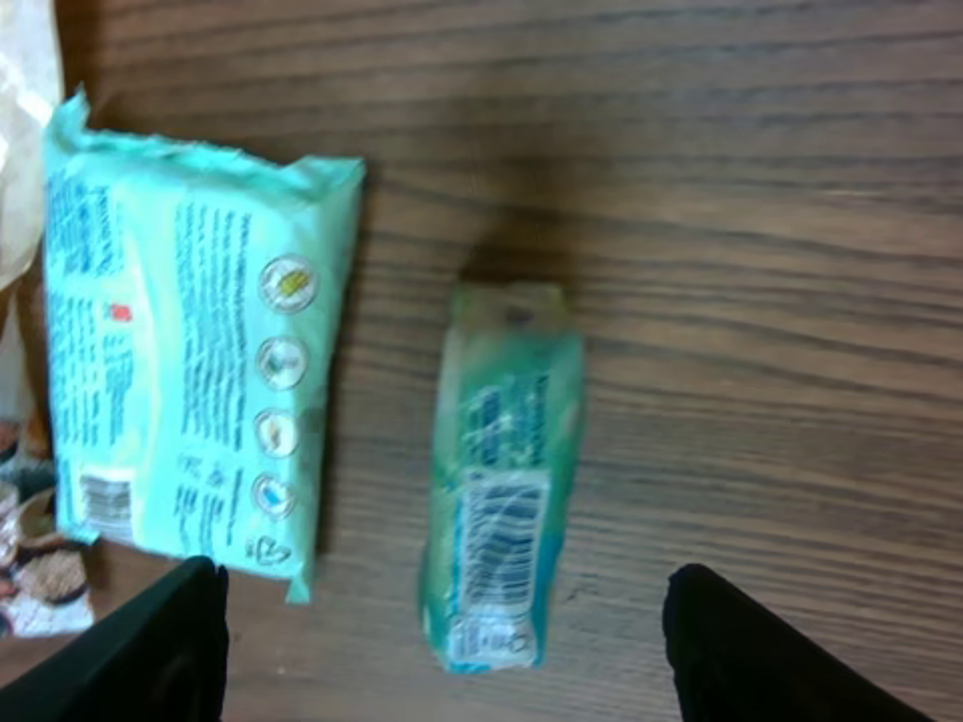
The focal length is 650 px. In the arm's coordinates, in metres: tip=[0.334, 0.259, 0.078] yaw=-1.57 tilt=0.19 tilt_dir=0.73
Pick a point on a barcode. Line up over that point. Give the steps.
Barcode: at (502, 502)
Going straight down, the gripper lands at: (484, 493)
Error right in the image ≈ 0.003 m
Error up in the image ≈ -0.002 m
Image right, in the arm's axes = (cos(yaw), sin(yaw)) = (cos(-1.57), sin(-1.57)) = (0.001, -1.000)
Image up, in the arm's axes = (-sin(yaw), cos(yaw)) = (1.000, 0.001)
Move = error right × image right + error up × image up = 0.003 × (0.001, -1.000) + (-0.002) × (1.000, 0.001) = (-0.002, -0.003) m
New position = tip + move = (0.334, 0.259) + (-0.002, -0.003) = (0.332, 0.256) m
Distance to move = √((-0.002)² + (-0.003)²) = 0.004 m
Lined up to begin with (within 0.02 m)? 0.004 < 0.02, so yes
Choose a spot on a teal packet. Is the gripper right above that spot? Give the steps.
Teal packet: at (199, 233)
Going straight down, the gripper lands at: (484, 493)
Error right in the image ≈ -0.067 m
Error up in the image ≈ 0.046 m
Image right, in the arm's axes = (cos(yaw), sin(yaw)) = (cos(-1.57), sin(-1.57)) = (0.001, -1.000)
Image up, in the arm's axes = (-sin(yaw), cos(yaw)) = (1.000, 0.001)
Move = error right × image right + error up × image up = -0.067 × (0.001, -1.000) + 0.046 × (1.000, 0.001) = (0.046, 0.067) m
New position = tip + move = (0.334, 0.259) + (0.046, 0.067) = (0.380, 0.326) m
Distance to move = √(0.046² + 0.067²) = 0.081 m
Lined up (within 0.02 m)? 0.081 ≥ 0.02, so no
